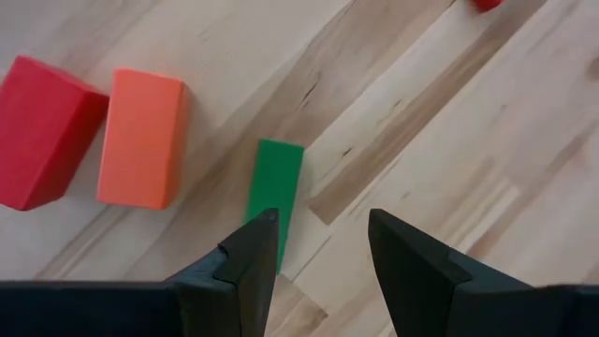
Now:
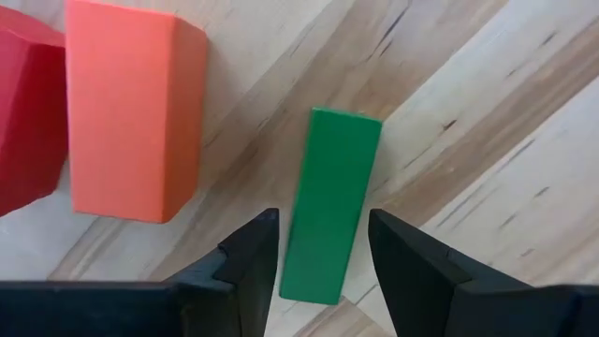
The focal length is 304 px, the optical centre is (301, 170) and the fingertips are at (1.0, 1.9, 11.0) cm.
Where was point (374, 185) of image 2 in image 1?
[301, 192]
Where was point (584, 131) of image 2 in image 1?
[424, 157]
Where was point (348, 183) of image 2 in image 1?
[284, 187]
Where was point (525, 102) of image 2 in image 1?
[389, 139]
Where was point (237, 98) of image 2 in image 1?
[210, 132]
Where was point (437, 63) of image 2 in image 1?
[336, 115]
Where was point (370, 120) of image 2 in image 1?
[298, 147]
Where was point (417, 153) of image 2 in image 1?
[327, 170]
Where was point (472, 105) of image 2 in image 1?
[358, 140]
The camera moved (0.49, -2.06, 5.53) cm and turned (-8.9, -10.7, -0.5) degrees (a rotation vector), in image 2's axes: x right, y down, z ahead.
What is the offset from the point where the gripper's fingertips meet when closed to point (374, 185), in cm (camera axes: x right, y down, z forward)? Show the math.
In image 1: (301, 192)
Lens distortion: small
With the camera's turn undone = (301, 192) rotated by (8.9, 10.7, 0.5) degrees = (359, 145)
Disparity in y = 145 − 185 = -40 px
Pixels from centre = 145 − 170 = -25 px
Depth = (focal length × move down − pixels from centre × move ahead) ÷ disparity = (304 × (-2.06) − (-25) × 5.53) ÷ (-40) = (-626.24 − (-138.25)) ÷ (-40) = -487.99 ÷ (-40) = 12.2 cm
Right of the camera = (x − centre x) × depth ÷ focal length = (374 − 301) × 12.2 ÷ 304 = 2.9 cm
Down from the camera = (y − centre y) × depth ÷ focal length = (185 − 170) × 12.2 ÷ 304 = 0.6 cm
From the fingertips = (right, down, depth) − fingertips = (2.9, 0.6, 12.2) − (1.0, 1.9, 11.0) = (1.9, -1.3, 1.2) cm
Between the fingers? no
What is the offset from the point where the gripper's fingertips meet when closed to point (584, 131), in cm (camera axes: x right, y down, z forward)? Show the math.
In image 1: (424, 157)
Lens distortion: small
With the camera's turn undone = (424, 157) rotated by (8.9, 10.7, 0.5) degrees = (500, 106)
Disparity in x = 500 − 584 = -84 px
Pixels from centre = 500 − 301 = 199 px
Depth = (focal length × move right − pixels from centre × move ahead) ÷ disparity = (304 × 0.49 − 199 × 5.53) ÷ (-84) = (148.96 − 1100.47) ÷ (-84) = -951.51 ÷ (-84) = 11.3 cm
Right of the camera ≈ 10.7 cm
Down from the camera ≈ -1.5 cm
From the fingertips = (right, down, depth) − fingertips = (10.7, -1.5, 11.3) − (1.0, 1.9, 11.0) = (9.7, -3.4, 0.3) cm
Between the fingers? no
